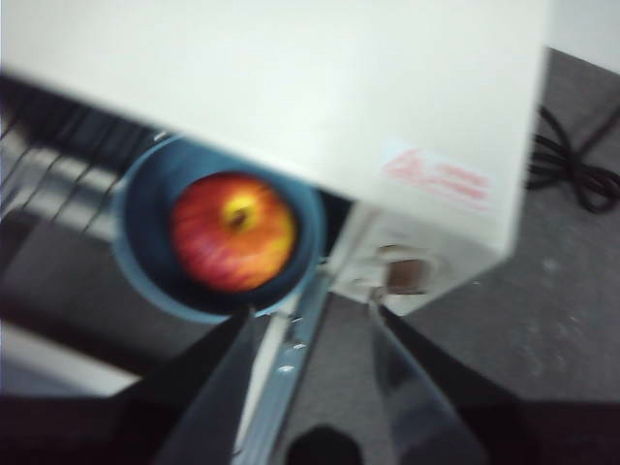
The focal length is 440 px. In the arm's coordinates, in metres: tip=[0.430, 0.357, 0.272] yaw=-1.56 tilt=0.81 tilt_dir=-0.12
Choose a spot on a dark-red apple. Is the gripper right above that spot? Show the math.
Dark-red apple: pixel (232, 231)
Spot straight below the gripper: (276, 381)
Gap right in the image ~ -0.033 m
Gap up in the image ~ 0.068 m
Image right, in the arm's axes = (cos(yaw), sin(yaw)) = (cos(-1.56), sin(-1.56)) = (0.011, -1.000)
Image up, in the arm's axes = (-sin(yaw), cos(yaw)) = (1.000, 0.011)
Move = gap right * image right + gap up * image up = -0.033 * (0.011, -1.000) + 0.068 * (1.000, 0.011) = (0.068, 0.034) m
Goal = tip + move = (0.430, 0.357) + (0.068, 0.034) = (0.498, 0.391) m
Length of the move = sqrt(0.068**2 + 0.034**2) = 0.076 m
Lined up (within 0.02 m)? 0.076 >= 0.02, so no
